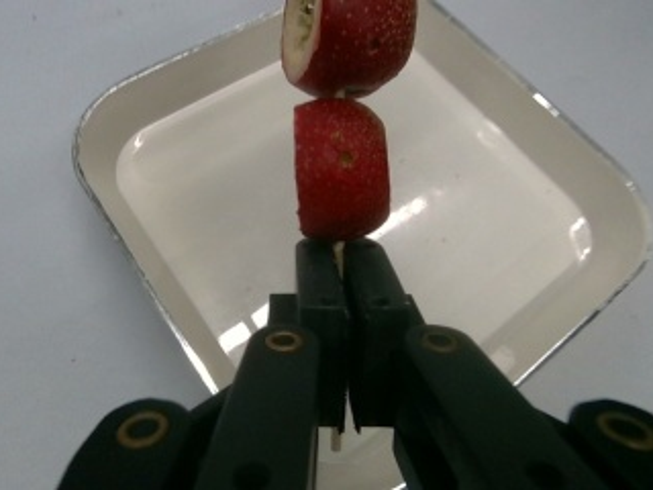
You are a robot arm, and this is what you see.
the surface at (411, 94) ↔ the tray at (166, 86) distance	9.5 cm
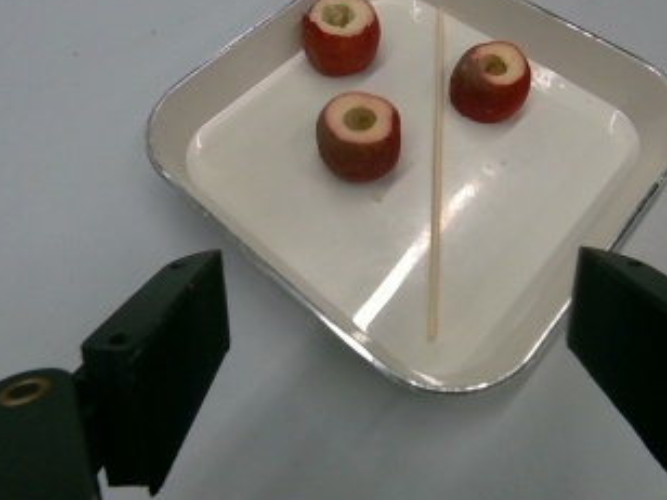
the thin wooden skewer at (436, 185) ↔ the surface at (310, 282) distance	5.7 cm
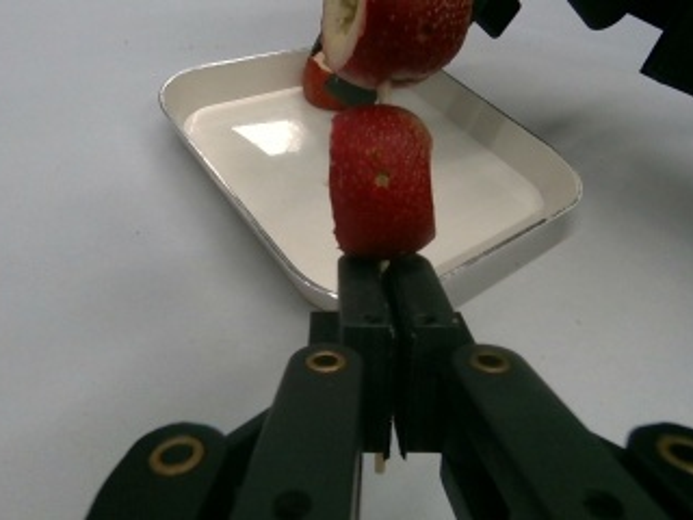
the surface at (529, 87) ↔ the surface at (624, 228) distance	12.9 cm
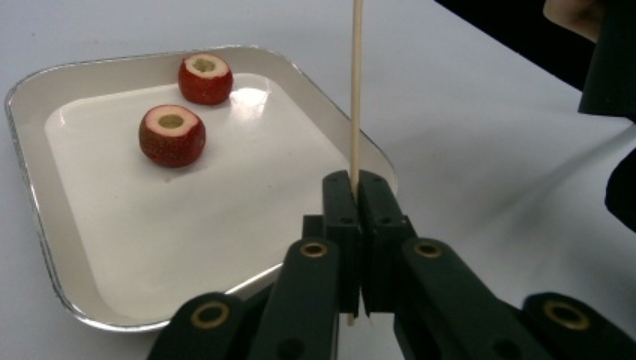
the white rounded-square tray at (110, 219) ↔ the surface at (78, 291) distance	3.6 cm
